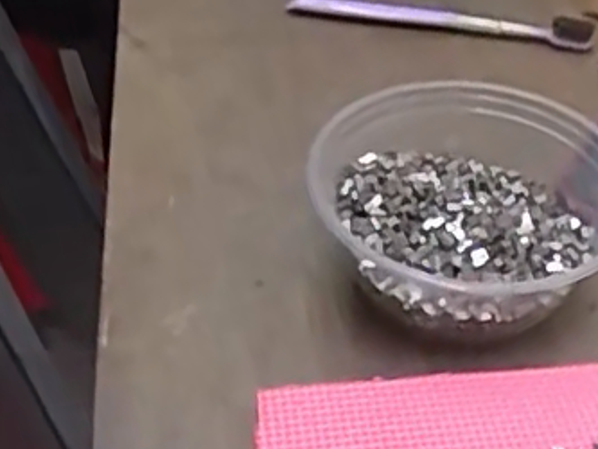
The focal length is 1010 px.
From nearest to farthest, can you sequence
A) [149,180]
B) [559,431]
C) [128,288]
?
1. [559,431]
2. [128,288]
3. [149,180]

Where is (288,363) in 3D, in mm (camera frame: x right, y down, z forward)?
(-4, 58, 424)

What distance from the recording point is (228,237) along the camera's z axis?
46.9 centimetres

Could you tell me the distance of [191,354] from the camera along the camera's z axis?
42.1 centimetres

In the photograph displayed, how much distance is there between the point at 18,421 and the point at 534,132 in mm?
459

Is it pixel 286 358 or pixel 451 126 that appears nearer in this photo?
pixel 286 358

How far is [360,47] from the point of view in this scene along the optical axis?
634 millimetres

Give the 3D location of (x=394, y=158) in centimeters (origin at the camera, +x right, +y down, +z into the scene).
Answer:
(4.3, -3.0, 46.0)

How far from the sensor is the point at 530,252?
0.419 metres

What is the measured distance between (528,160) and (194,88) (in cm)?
20.5

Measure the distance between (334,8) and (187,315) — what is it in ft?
0.861

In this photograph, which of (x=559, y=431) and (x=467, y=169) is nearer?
(x=559, y=431)

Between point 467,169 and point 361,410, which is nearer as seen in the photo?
point 361,410

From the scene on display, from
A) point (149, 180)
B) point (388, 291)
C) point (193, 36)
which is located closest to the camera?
point (388, 291)

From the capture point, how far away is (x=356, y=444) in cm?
37.0

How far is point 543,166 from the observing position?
49.9 cm

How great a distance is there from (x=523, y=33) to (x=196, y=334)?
0.993 ft

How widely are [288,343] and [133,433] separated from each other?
78 millimetres

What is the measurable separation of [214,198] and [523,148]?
0.153 m

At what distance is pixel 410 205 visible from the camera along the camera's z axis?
0.425m

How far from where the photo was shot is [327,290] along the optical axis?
451 mm

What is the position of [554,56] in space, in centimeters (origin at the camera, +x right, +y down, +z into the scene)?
(15.9, -10.4, 62.5)

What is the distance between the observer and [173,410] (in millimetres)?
398
